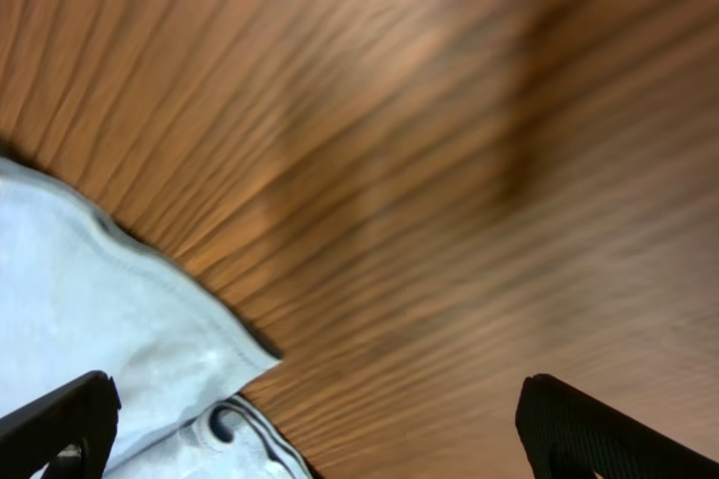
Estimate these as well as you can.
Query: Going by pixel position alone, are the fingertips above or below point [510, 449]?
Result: Above.
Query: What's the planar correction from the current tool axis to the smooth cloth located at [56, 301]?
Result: 12.5 centimeters to the left and 4.2 centimeters down.
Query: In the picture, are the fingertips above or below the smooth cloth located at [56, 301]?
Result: Below.
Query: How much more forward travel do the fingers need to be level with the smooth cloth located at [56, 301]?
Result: 10.1 centimeters.
